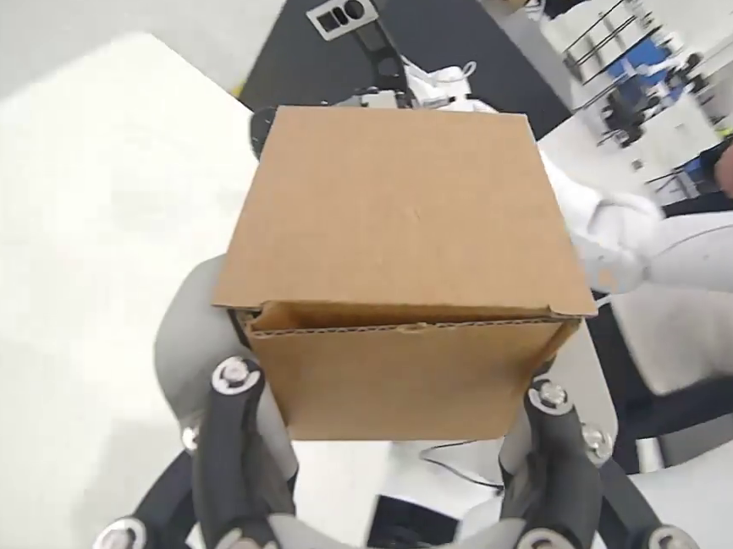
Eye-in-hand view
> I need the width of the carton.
8.4 cm.
